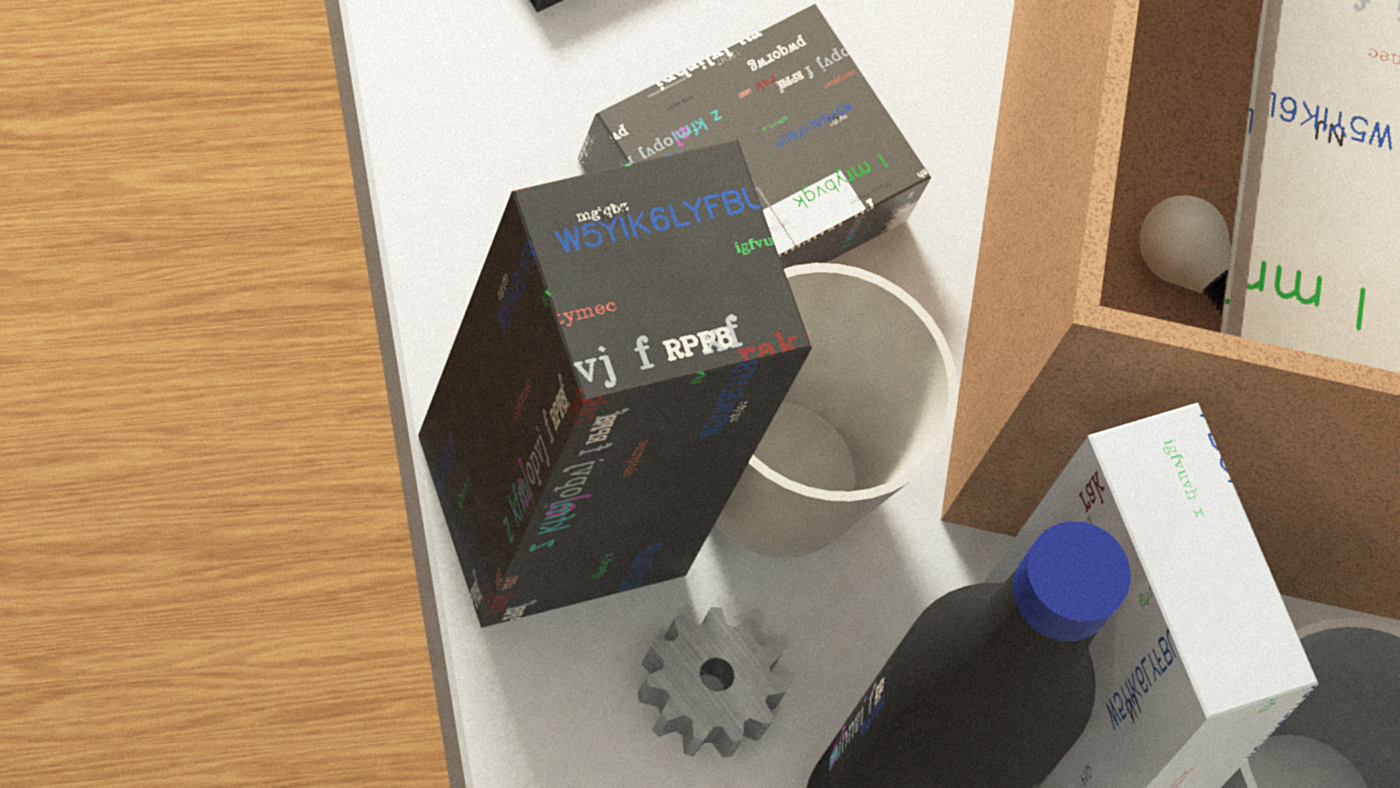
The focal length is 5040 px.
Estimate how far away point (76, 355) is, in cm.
244.9
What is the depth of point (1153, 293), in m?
1.716
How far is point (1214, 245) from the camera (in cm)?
169.7
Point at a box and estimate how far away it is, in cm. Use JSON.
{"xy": [1180, 615], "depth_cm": 149.1}
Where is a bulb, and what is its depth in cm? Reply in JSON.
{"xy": [1188, 246], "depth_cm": 169.4}
